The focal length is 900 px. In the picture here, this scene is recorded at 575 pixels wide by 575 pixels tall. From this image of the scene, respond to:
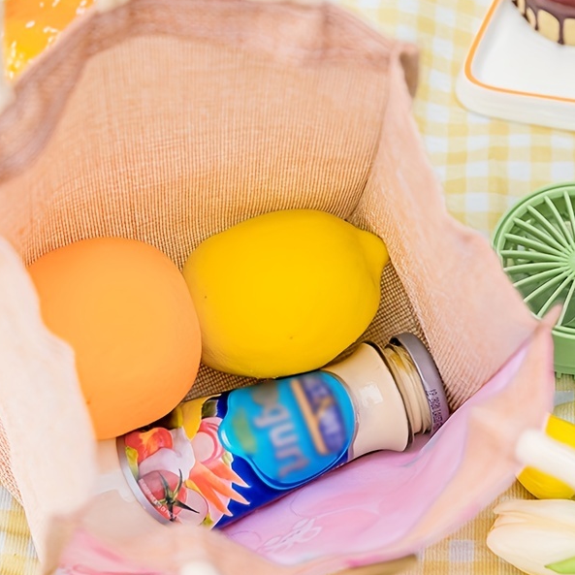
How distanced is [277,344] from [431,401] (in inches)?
3.8

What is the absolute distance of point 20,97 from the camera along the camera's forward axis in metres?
0.44

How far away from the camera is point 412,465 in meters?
0.51

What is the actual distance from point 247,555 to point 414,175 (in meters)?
0.21

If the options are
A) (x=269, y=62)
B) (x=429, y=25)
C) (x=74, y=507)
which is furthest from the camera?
(x=429, y=25)

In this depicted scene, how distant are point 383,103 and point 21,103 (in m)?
0.20

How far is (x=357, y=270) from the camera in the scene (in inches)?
21.3

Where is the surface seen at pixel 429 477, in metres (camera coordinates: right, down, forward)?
(0.07, 0.10, 0.46)

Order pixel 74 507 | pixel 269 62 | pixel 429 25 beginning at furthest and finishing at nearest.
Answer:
pixel 429 25 > pixel 269 62 > pixel 74 507

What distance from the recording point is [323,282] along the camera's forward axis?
529mm

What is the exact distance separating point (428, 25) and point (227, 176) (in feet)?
1.01

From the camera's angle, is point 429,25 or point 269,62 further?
point 429,25

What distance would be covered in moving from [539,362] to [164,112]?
26 cm

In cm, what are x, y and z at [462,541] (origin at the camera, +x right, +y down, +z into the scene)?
(11, 16, 57)

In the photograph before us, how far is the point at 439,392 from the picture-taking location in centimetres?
53

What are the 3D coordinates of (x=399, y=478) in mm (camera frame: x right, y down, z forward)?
(63, 108, 513)

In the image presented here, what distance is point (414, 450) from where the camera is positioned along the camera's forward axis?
55 cm

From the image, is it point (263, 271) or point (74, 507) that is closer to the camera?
point (74, 507)

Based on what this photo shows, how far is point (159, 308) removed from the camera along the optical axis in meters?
0.51

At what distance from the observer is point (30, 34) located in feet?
2.24

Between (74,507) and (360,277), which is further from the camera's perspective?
(360,277)

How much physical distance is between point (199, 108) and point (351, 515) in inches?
9.8

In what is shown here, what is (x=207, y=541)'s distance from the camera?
0.38m
